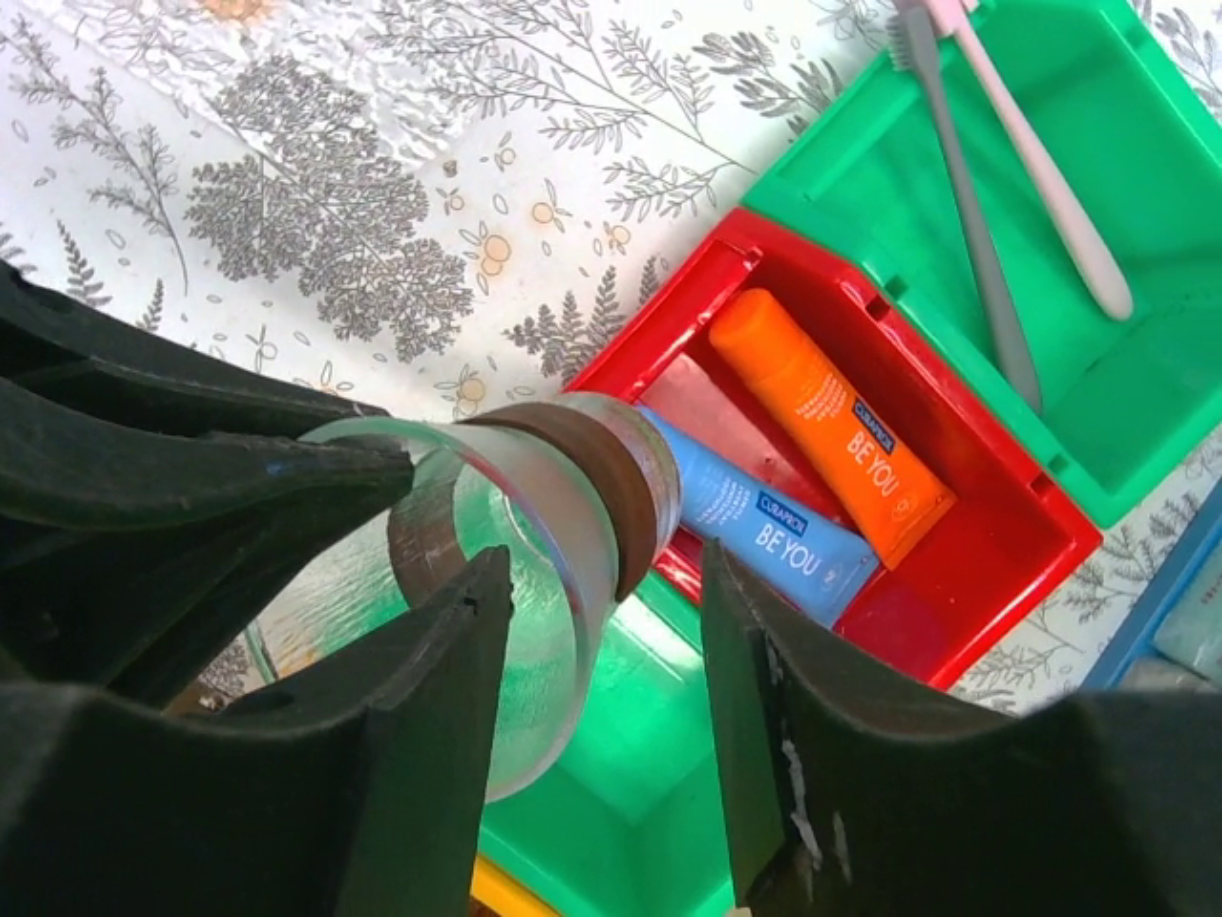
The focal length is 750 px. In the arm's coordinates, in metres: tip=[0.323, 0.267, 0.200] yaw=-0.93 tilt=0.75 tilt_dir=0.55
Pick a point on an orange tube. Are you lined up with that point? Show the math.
Orange tube: pixel (888, 491)
Spot straight below the gripper: (602, 555)
Offset right in the picture ≈ 0.131 m
Offset up in the picture ≈ -0.014 m (as if seen from straight overhead; perspective puts the point's pixel above the landing spot)
Picture right, in the arm's axes = (cos(yaw), sin(yaw)) = (cos(-0.93), sin(-0.93)) = (0.598, -0.802)
Picture up, in the arm's axes = (-sin(yaw), cos(yaw)) = (0.802, 0.598)
Move = offset right × picture right + offset up × picture up = 0.131 × (0.598, -0.802) + (-0.014) × (0.802, 0.598) = (0.067, -0.113) m
Target = tip + move = (0.323, 0.267) + (0.067, -0.113) = (0.390, 0.154) m
Length of the move = √(0.067² + (-0.113)²) = 0.131 m
Lined up (within 0.02 m)? 0.131 ≥ 0.02, so no
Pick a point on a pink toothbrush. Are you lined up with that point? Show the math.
Pink toothbrush: pixel (1083, 243)
Spot straight below the gripper: (602, 555)
Offset right in the picture ≈ 0.211 m
Offset up in the picture ≈ 0.090 m
Picture right, in the arm's axes = (cos(yaw), sin(yaw)) = (cos(-0.93), sin(-0.93)) = (0.598, -0.802)
Picture up, in the arm's axes = (-sin(yaw), cos(yaw)) = (0.802, 0.598)
Move = offset right × picture right + offset up × picture up = 0.211 × (0.598, -0.802) + 0.090 × (0.802, 0.598) = (0.198, -0.115) m
Target = tip + move = (0.323, 0.267) + (0.198, -0.115) = (0.521, 0.152) m
Length of the move = √(0.198² + (-0.115)²) = 0.229 m
Lined up (within 0.02 m)? 0.229 ≥ 0.02, so no
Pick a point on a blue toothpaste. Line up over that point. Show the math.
Blue toothpaste: pixel (812, 562)
Spot straight below the gripper: (602, 555)
Offset right in the picture ≈ 0.099 m
Offset up in the picture ≈ -0.044 m
Picture right, in the arm's axes = (cos(yaw), sin(yaw)) = (cos(-0.93), sin(-0.93)) = (0.598, -0.802)
Picture up, in the arm's axes = (-sin(yaw), cos(yaw)) = (0.802, 0.598)
Move = offset right × picture right + offset up × picture up = 0.099 × (0.598, -0.802) + (-0.044) × (0.802, 0.598) = (0.024, -0.106) m
Target = tip + move = (0.323, 0.267) + (0.024, -0.106) = (0.347, 0.161) m
Length of the move = √(0.024² + (-0.106)²) = 0.109 m
Lined up to begin with (within 0.02 m)? 0.109 ≥ 0.02, so no
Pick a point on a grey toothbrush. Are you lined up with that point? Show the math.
Grey toothbrush: pixel (913, 42)
Spot straight below the gripper: (602, 555)
Offset right in the picture ≈ 0.118 m
Offset up in the picture ≈ 0.153 m
Picture right, in the arm's axes = (cos(yaw), sin(yaw)) = (cos(-0.93), sin(-0.93)) = (0.598, -0.802)
Picture up, in the arm's axes = (-sin(yaw), cos(yaw)) = (0.802, 0.598)
Move = offset right × picture right + offset up × picture up = 0.118 × (0.598, -0.802) + 0.153 × (0.802, 0.598) = (0.193, -0.003) m
Target = tip + move = (0.323, 0.267) + (0.193, -0.003) = (0.516, 0.264) m
Length of the move = √(0.193² + (-0.003)²) = 0.193 m
Lined up (within 0.02 m)? 0.193 ≥ 0.02, so no
